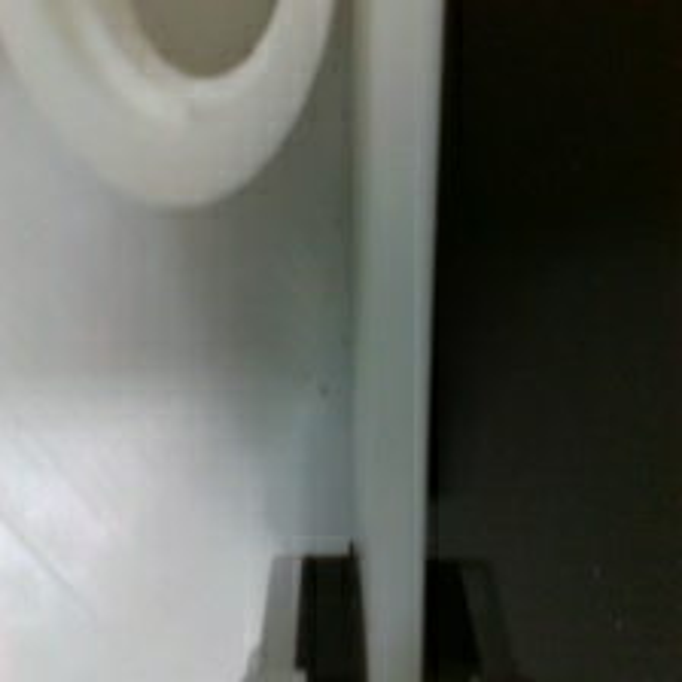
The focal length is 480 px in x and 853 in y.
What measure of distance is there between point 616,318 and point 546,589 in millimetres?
38

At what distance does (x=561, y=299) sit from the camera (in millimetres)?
97

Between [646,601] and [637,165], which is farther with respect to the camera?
[646,601]

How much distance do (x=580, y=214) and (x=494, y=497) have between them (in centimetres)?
3.7

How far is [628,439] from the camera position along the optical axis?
0.10m

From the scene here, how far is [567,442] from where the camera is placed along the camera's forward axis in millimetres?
103

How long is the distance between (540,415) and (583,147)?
3.1 centimetres

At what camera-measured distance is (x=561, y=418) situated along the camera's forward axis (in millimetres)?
102

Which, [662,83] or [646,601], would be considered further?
[646,601]

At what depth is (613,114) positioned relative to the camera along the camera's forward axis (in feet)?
0.30

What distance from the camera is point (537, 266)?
9.5 cm

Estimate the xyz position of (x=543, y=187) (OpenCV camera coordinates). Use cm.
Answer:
(3.8, -1.6, 9.2)

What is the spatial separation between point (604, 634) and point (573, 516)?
0.02m

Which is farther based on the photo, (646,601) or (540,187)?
(646,601)

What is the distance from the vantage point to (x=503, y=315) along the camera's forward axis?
96 mm

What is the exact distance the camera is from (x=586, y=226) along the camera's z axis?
0.309 ft

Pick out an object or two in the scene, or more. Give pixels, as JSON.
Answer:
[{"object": "round socket", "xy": [199, 77]}]

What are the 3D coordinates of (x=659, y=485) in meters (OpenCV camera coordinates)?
(0.070, 0.019, 0.107)
